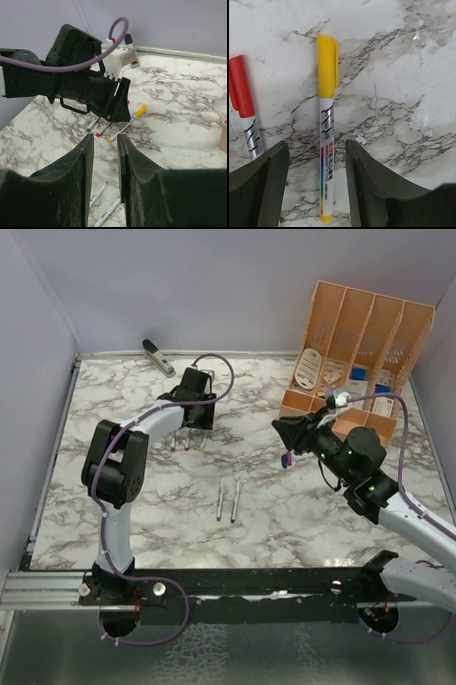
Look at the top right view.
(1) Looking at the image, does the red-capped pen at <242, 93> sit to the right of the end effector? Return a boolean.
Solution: False
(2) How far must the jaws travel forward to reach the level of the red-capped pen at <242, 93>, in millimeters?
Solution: 30 millimeters
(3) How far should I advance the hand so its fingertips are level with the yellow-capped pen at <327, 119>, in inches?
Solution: 0.9 inches
